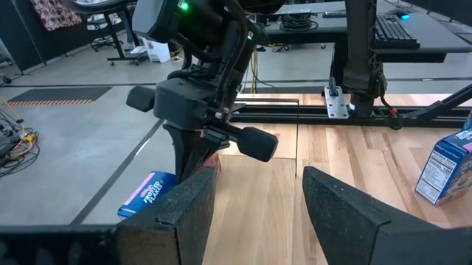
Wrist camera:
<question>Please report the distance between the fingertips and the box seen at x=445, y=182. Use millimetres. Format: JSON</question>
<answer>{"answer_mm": 420}</answer>
